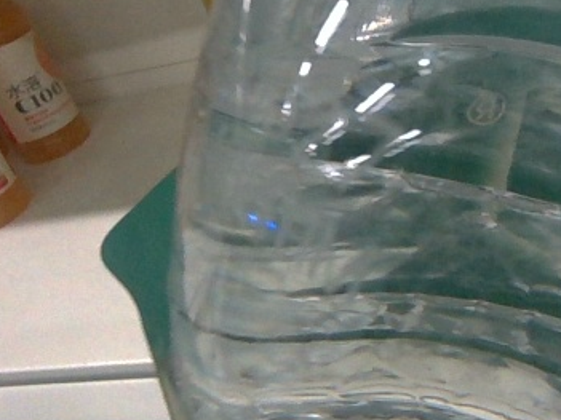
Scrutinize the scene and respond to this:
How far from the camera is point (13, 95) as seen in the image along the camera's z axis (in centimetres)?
55.4

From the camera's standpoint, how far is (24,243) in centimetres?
48.6

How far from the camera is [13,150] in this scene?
2.004 ft

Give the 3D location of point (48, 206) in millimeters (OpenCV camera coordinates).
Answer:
(-174, -3, 521)

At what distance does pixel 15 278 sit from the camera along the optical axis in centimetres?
45.3

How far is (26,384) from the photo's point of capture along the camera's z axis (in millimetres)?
377

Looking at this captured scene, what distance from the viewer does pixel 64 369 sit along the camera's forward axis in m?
0.365

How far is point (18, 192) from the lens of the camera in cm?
52.6

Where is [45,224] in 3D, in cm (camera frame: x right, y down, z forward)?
(-16.9, 1.0, 50.0)

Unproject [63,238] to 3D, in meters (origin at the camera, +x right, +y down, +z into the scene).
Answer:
(-0.149, 0.019, 0.475)

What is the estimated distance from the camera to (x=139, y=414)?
0.354 metres

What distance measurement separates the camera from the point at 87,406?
363 mm
